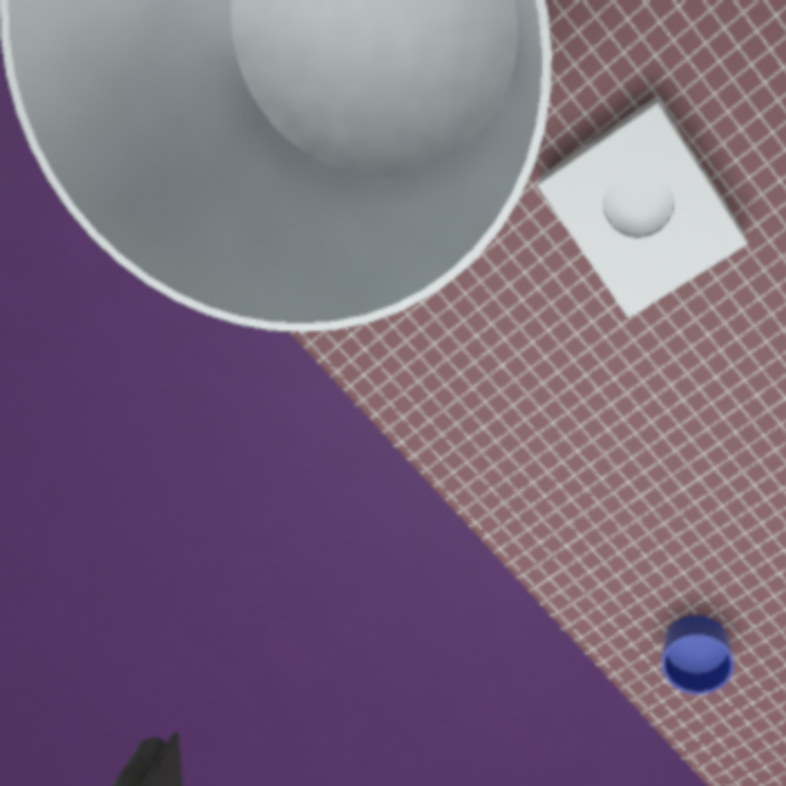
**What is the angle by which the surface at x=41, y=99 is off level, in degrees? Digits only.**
81

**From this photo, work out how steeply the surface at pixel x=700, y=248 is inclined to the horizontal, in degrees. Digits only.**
0

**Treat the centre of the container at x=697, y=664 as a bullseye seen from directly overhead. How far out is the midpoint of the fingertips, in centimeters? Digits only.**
22

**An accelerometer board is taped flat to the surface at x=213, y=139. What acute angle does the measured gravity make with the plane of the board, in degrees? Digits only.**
9

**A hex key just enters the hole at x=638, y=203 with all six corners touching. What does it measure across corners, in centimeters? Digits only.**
3

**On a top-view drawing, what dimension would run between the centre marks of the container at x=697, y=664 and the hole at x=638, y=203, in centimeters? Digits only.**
22

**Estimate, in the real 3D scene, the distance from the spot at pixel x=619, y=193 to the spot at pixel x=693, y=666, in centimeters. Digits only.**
24

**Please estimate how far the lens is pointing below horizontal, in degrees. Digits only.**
64

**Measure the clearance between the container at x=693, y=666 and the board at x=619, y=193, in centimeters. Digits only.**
16

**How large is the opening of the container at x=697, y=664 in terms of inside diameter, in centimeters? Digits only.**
3

